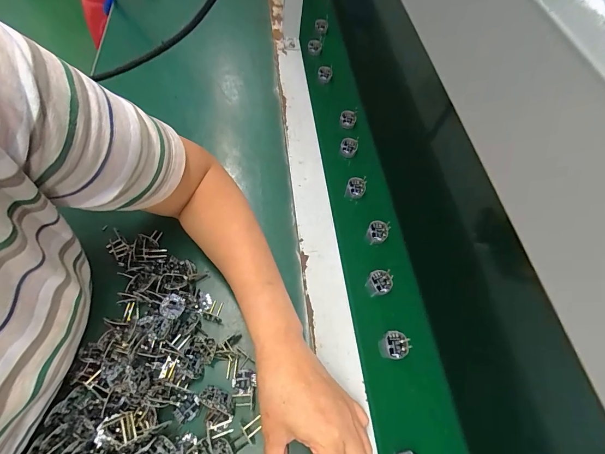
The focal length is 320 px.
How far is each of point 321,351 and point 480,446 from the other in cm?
41.0

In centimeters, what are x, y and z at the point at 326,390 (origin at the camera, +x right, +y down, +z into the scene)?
(2.1, 14.2, 27.6)

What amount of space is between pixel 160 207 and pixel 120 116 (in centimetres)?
10.9

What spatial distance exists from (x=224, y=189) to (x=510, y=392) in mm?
551

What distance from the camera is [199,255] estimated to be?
38.0 cm

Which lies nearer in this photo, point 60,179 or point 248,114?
point 60,179

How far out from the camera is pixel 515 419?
0.513 metres

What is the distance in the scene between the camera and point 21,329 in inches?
9.25

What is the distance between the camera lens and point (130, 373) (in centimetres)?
29.4

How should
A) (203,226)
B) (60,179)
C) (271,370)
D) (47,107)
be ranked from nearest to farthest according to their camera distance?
(47,107) → (60,179) → (271,370) → (203,226)

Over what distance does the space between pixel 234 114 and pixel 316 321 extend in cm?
36.5

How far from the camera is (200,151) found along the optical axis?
0.355m

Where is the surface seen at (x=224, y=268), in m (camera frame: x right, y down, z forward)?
(-0.081, 0.042, 0.330)

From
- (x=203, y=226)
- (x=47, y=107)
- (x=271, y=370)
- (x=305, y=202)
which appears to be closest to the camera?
(x=47, y=107)

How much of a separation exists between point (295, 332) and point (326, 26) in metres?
0.629

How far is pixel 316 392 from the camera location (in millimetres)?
269

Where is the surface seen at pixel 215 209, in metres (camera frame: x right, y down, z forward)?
(-0.093, -0.019, 0.342)

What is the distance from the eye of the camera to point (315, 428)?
0.814 ft

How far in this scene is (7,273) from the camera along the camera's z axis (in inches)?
8.48

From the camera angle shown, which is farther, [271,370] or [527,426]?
[527,426]

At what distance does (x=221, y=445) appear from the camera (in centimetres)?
28.9

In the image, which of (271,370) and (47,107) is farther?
(271,370)

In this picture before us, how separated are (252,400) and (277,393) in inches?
2.57
